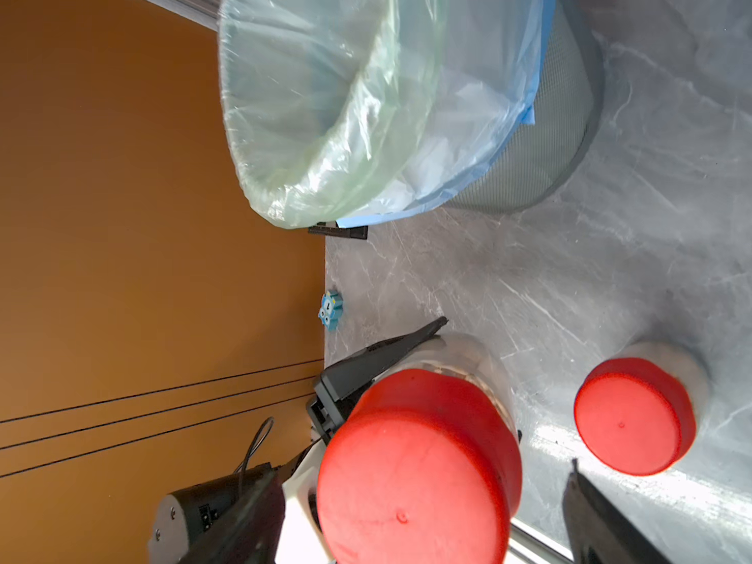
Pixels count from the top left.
What lateral offset separates the lid located at (411, 491) from the gripper's fingertips?
=> 0.004 m left
